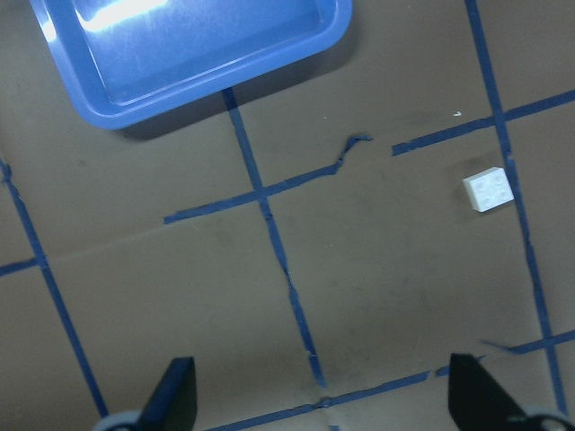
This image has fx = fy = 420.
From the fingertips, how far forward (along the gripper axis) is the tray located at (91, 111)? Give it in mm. Approx. 231 millimeters.
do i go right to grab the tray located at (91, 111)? No.
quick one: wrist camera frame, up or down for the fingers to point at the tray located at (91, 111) Up.
